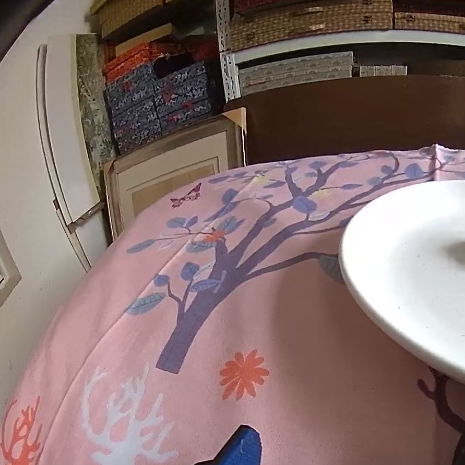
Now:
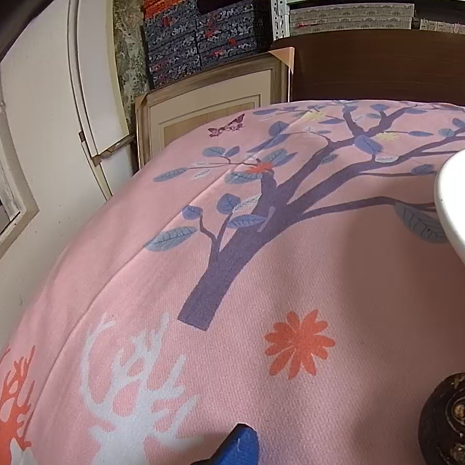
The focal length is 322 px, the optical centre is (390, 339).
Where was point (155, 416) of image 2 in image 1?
[143, 439]
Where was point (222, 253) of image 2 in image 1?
[186, 313]
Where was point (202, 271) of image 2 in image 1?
[172, 329]
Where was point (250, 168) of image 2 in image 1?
[207, 237]
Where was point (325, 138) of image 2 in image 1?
[268, 203]
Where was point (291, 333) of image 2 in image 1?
[238, 367]
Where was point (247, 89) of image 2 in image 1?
[205, 152]
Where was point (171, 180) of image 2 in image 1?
[142, 251]
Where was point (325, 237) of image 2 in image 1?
[264, 292]
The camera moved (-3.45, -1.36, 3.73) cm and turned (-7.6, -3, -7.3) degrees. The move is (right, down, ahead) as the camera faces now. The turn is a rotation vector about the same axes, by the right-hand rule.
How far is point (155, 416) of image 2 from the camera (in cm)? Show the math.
In image 1: (143, 439)
Lens distortion: too large to triangulate
Estimated depth ≈ 11.0 cm
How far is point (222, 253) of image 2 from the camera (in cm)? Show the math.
In image 1: (186, 313)
Lens distortion: too large to triangulate
Estimated depth ≈ 16.9 cm
